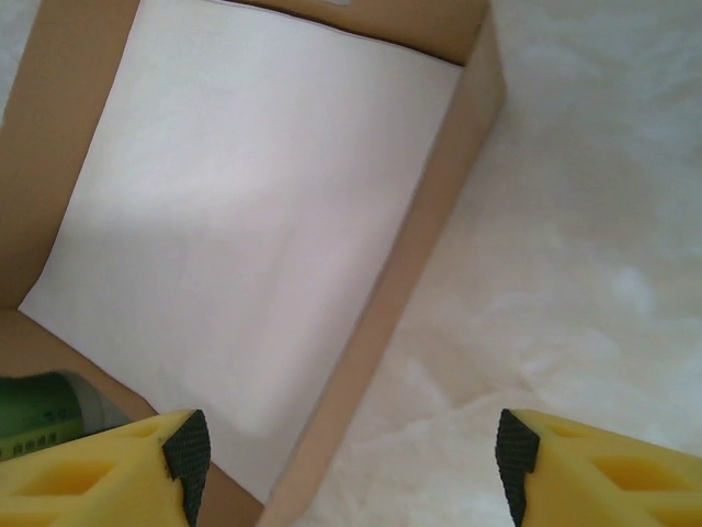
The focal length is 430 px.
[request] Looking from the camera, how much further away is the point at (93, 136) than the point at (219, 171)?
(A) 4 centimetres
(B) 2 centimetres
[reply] (A)
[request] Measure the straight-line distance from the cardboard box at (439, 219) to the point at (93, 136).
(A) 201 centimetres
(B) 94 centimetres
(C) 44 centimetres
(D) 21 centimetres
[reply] (D)
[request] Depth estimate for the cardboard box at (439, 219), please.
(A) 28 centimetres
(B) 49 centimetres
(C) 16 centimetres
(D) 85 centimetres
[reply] (C)
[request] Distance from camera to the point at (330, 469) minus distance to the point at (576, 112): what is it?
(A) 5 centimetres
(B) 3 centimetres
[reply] (B)
